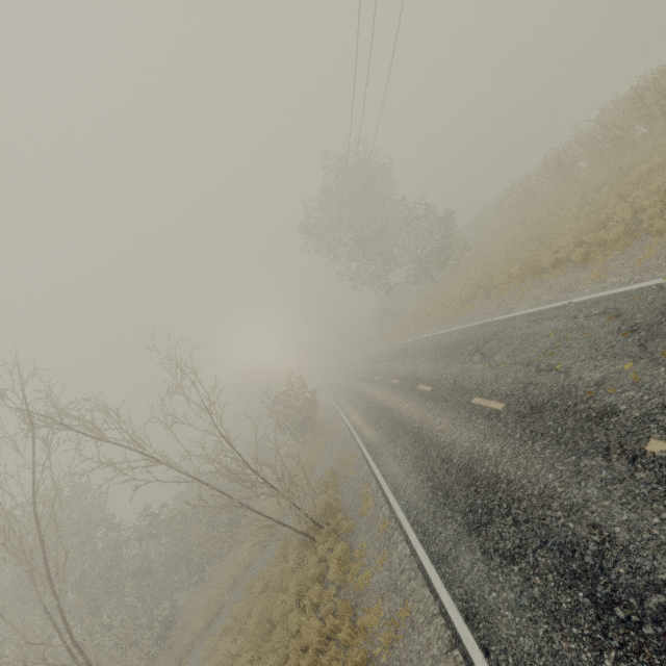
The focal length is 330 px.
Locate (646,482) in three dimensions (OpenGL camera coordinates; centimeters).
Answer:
(388, -185, -412)

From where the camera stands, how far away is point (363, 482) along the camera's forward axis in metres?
12.7

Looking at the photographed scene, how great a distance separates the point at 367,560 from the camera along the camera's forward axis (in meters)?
8.67

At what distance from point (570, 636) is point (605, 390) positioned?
3687mm

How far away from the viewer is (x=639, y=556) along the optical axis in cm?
367

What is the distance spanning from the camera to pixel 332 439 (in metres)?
23.0

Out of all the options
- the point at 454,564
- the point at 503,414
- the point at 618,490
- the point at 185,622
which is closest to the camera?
the point at 618,490

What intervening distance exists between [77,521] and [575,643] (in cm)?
2428

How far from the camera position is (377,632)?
658 cm

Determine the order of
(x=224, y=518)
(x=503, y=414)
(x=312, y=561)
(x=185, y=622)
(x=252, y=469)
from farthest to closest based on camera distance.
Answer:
(x=224, y=518), (x=185, y=622), (x=252, y=469), (x=312, y=561), (x=503, y=414)

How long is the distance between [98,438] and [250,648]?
7923mm

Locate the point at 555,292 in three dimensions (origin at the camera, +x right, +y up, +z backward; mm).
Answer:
(6990, 1260, -10477)

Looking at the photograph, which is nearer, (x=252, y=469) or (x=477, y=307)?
(x=252, y=469)

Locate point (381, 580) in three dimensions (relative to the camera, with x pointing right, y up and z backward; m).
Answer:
(1.11, -5.66, -7.62)

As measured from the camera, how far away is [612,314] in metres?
7.05

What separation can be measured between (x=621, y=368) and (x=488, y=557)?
3892 mm

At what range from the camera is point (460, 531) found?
20.6 ft

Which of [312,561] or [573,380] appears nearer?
[573,380]

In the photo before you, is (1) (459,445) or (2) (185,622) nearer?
(1) (459,445)

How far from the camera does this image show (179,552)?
2355cm

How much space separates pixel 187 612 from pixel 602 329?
26.9 m
